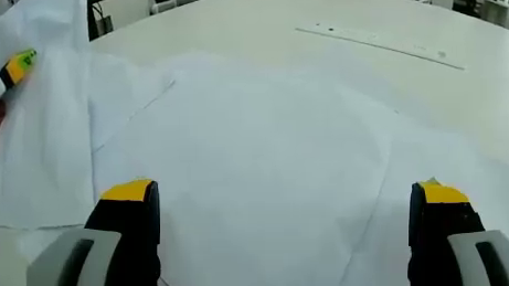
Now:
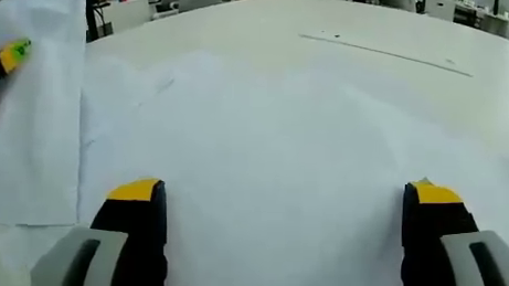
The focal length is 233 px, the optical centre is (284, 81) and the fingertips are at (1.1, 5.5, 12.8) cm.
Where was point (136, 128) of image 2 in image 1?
[143, 130]
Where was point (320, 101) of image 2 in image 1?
[315, 99]
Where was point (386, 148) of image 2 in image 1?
[378, 149]
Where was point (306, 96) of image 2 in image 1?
[301, 94]
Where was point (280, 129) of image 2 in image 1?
[277, 128]
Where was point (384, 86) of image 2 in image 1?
[378, 83]
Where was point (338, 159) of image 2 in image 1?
[332, 159]
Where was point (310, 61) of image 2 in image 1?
[306, 57]
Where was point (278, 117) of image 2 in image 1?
[275, 116]
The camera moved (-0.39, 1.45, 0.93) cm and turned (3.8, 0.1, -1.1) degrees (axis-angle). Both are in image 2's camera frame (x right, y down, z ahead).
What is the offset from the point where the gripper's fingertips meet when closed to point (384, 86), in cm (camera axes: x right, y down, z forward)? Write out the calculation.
Same point in image 1: (378, 83)
Lens distortion: small
Without the rotation = (378, 83) rotated by (-3.8, -0.1, 1.1) degrees = (378, 100)
Parallax in y = 100 - 86 = 14 px
Pixels from centre = 100 - 81 = 19 px
Depth = (focal length × move down - pixels from centre × move ahead) / parallax = (233 × 1.45 - 19 × 0.93) / 14 = (337.85 - 17.67) / 14 = 320.18 / 14 = 22.9 cm
Right of the camera ≈ 10.6 cm
Down from the camera ≈ 0.5 cm
From the fingertips = (right, down, depth) - fingertips = (10.6, 0.5, 22.9) - (1.1, 5.5, 12.8) = (9.5, -5.0, 10.1) cm
Would closing now pinch that exact spot? no
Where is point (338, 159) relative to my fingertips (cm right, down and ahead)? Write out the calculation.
Same point in image 1: (332, 159)
Lens distortion: small
Without the rotation = (332, 159) rotated by (-3.8, -0.1, 1.1) degrees = (331, 178)
Parallax in y = 178 - 159 = 19 px
Pixels from centre = 178 - 81 = 97 px
Depth = (focal length × move down - pixels from centre × move ahead) / parallax = (233 × 1.45 - 97 × 0.93) / 19 = (337.85 - 90.21) / 19 = 247.64 / 19 = 13.0 cm
Right of the camera ≈ 3.2 cm
Down from the camera ≈ 4.7 cm
From the fingertips = (right, down, depth) - fingertips = (3.2, 4.7, 13.0) - (1.1, 5.5, 12.8) = (2.1, -0.8, 0.2) cm
Would closing now pinch that exact spot? maybe
